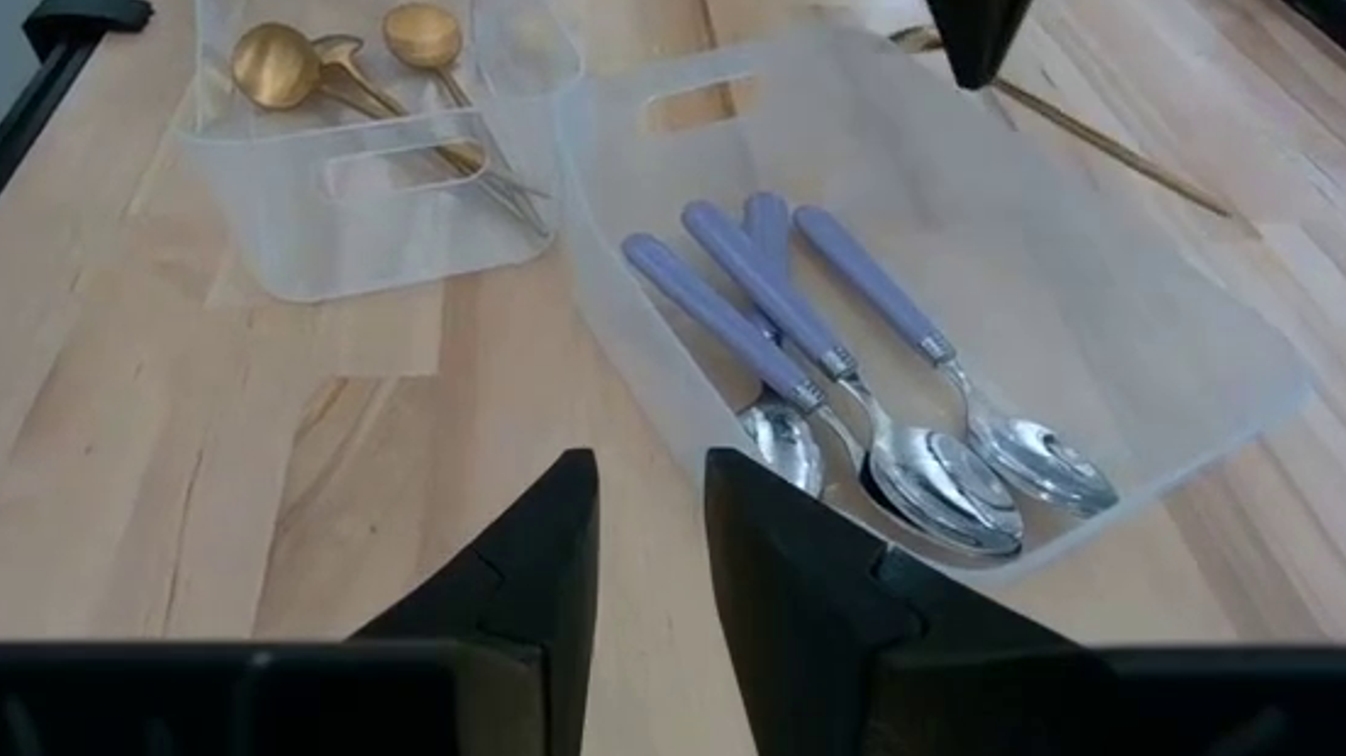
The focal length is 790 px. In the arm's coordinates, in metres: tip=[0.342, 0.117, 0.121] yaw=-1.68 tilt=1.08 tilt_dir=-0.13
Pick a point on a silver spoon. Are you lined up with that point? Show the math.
Silver spoon: at (1027, 454)
Spot straight below the gripper: (609, 751)
Gap right in the image ≈ 0.145 m
Gap up in the image ≈ 0.090 m
Image right, in the arm's axes = (cos(yaw), sin(yaw)) = (cos(-1.68), sin(-1.68)) = (-0.109, -0.994)
Image up, in the arm's axes = (-sin(yaw), cos(yaw)) = (0.994, -0.109)
Move = gap right × image right + gap up × image up = 0.145 × (-0.109, -0.994) + 0.090 × (0.994, -0.109) = (0.074, -0.154) m
Target = tip + move = (0.342, 0.117) + (0.074, -0.154) = (0.416, -0.037) m
Length of the move = √(0.074² + (-0.154)²) = 0.171 m
Lined up (within 0.02 m)? 0.171 ≥ 0.02, so no
